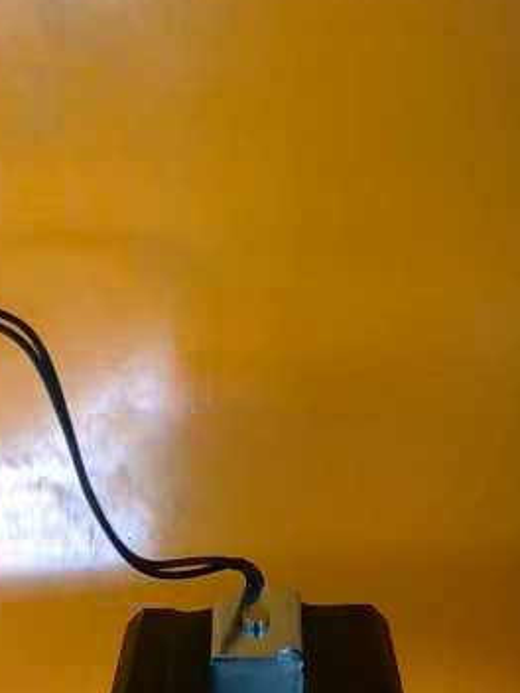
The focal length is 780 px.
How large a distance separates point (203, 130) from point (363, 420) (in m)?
0.054

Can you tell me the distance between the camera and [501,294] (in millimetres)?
118

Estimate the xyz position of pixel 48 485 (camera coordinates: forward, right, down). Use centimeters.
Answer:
(13.1, -3.5, 2.3)

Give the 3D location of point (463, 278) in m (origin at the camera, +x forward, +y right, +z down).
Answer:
(0.116, 0.031, -0.010)

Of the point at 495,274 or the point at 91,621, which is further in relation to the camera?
the point at 91,621

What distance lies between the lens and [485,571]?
14.8 centimetres

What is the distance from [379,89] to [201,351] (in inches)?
1.85

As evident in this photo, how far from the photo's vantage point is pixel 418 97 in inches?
4.00

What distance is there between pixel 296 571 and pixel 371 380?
42 mm

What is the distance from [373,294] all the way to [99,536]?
0.210 ft

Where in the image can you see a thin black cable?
(60, 412)

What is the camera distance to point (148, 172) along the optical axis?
10.5 cm

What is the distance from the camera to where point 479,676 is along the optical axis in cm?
16.2

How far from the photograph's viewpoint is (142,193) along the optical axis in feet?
0.349

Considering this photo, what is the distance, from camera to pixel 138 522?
13.7 centimetres

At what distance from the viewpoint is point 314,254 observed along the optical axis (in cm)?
11.3

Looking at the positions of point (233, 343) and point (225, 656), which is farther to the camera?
point (233, 343)
